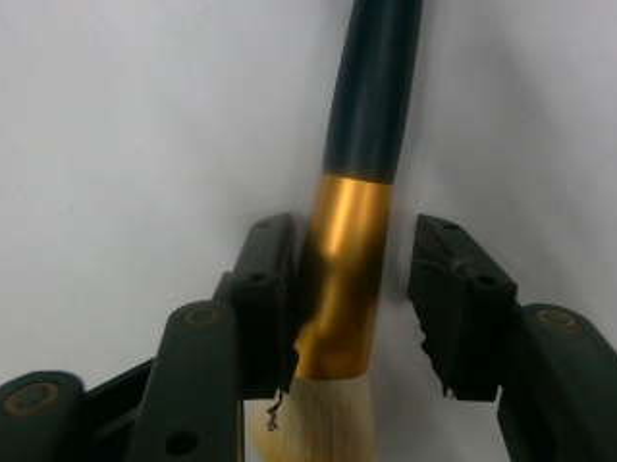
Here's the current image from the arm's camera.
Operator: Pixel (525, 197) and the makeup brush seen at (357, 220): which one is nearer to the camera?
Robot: The makeup brush seen at (357, 220)
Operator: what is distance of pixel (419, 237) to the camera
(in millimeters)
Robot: 97 mm
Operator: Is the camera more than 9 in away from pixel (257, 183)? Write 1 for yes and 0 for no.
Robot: 0
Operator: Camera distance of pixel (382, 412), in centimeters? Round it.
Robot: 12 cm
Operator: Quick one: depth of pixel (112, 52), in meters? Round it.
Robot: 0.10 m
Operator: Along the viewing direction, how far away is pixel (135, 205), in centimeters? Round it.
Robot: 11 cm
